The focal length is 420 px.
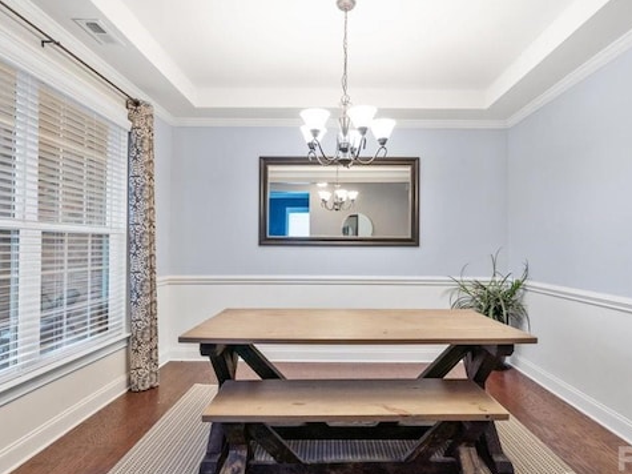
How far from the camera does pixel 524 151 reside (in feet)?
12.0

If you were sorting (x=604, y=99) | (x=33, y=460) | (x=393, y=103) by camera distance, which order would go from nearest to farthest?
1. (x=33, y=460)
2. (x=604, y=99)
3. (x=393, y=103)

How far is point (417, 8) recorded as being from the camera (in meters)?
2.45

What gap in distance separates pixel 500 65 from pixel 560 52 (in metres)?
0.62

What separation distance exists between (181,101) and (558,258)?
10.9 feet

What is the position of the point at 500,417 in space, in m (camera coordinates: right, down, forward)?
(0.79, 0.77, 1.76)

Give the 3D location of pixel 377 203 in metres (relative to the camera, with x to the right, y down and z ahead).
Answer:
(0.60, -0.33, 4.04)

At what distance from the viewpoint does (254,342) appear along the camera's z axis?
1913 millimetres

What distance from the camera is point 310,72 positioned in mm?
3366

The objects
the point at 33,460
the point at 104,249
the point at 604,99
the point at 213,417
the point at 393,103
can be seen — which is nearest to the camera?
the point at 213,417

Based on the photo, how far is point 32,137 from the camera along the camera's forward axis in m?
2.33

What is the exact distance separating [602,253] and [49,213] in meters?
3.39

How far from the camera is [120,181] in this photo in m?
3.25

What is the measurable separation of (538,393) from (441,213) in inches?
69.0

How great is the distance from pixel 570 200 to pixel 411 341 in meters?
1.93

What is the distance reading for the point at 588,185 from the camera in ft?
9.11

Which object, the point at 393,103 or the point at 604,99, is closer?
the point at 604,99

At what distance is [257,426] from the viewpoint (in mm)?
1873

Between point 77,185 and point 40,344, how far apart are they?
3.27ft

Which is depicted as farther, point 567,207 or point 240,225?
point 240,225

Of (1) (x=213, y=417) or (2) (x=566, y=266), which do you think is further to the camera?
(2) (x=566, y=266)

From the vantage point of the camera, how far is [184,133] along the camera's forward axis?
13.6ft

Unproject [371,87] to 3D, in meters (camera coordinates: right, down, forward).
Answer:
(0.49, -1.30, 3.63)
